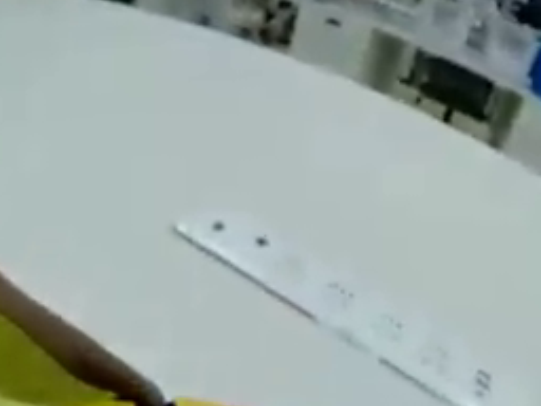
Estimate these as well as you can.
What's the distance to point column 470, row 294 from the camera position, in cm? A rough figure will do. Roughly 36 cm
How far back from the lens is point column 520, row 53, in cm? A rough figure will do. Roughly 183 cm
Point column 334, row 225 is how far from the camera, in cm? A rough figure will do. Roughly 39 cm
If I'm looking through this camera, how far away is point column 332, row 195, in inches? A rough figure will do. Roughly 17 in
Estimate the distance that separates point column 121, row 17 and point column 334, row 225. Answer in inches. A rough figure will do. Roughly 31 in
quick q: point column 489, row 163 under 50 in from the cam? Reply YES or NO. YES
